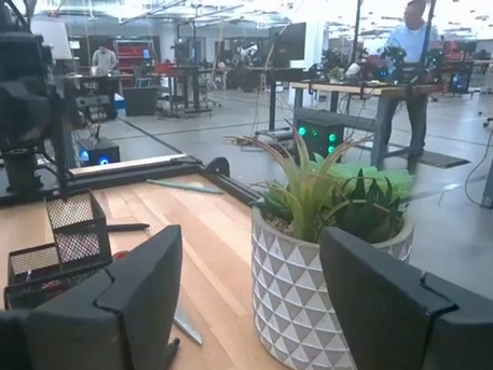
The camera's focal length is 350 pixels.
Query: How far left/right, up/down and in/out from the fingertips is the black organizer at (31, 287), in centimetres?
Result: 20 to the left / 15 down / 20 forward
